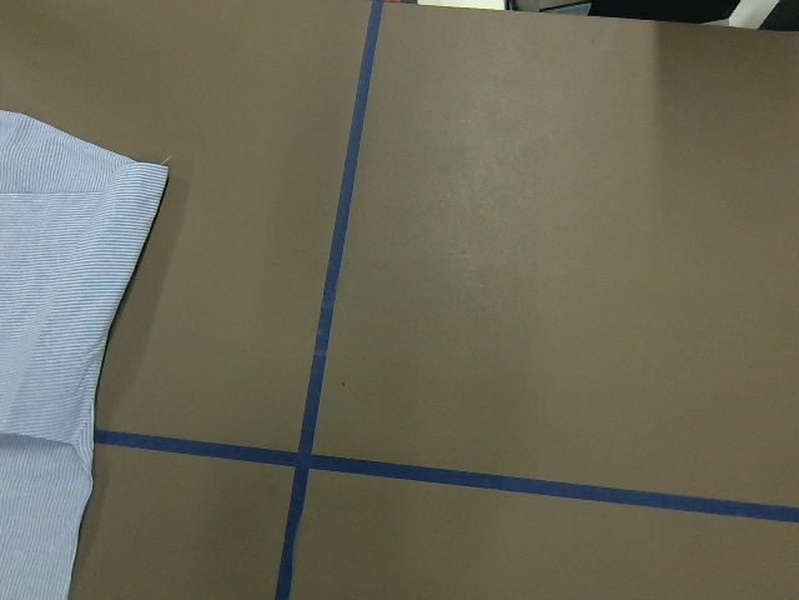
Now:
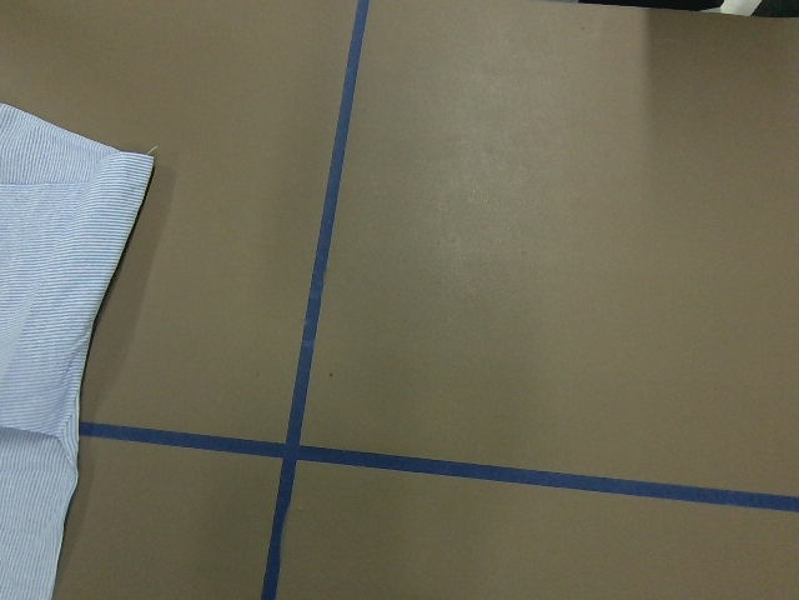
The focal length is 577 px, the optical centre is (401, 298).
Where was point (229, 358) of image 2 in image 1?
[242, 367]
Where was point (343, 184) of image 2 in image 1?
[355, 195]
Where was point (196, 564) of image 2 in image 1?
[209, 572]
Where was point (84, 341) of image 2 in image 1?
[99, 350]
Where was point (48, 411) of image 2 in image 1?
[63, 419]
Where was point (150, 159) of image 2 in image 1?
[164, 169]
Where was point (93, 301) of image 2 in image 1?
[108, 311]
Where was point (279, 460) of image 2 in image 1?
[291, 469]
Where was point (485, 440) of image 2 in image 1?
[495, 450]
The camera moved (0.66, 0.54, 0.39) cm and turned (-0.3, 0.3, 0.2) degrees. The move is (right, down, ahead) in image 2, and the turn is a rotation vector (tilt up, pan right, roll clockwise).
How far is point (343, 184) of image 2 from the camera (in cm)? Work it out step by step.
Match in image 1: (355, 195)
Lens distortion: small
Without the rotation = (355, 195) rotated by (0.3, -0.3, -0.2) degrees = (352, 192)
Shift in x = 352 - 343 = 9 px, too small to triangulate
Depth by eye: about 46.4 cm
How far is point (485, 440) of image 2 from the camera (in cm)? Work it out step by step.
Match in image 1: (495, 450)
Lens distortion: small
Without the rotation = (495, 450) rotated by (0.3, -0.3, -0.2) degrees = (492, 446)
Shift in x = 492 - 485 = 7 px, too small to triangulate
Depth by eye: about 40.8 cm
